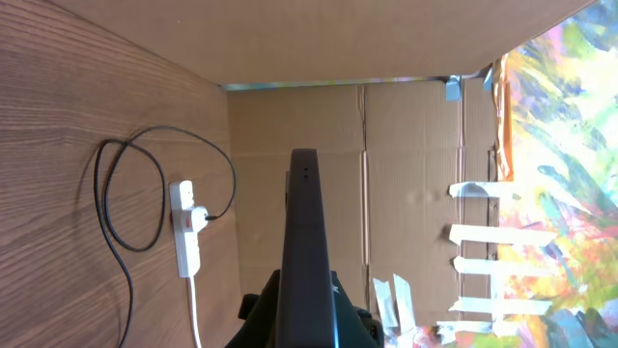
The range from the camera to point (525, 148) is 0.963 m.
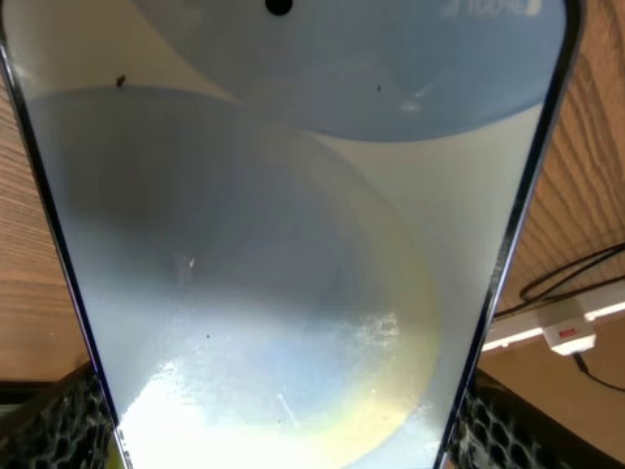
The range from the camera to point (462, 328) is 0.076 m.
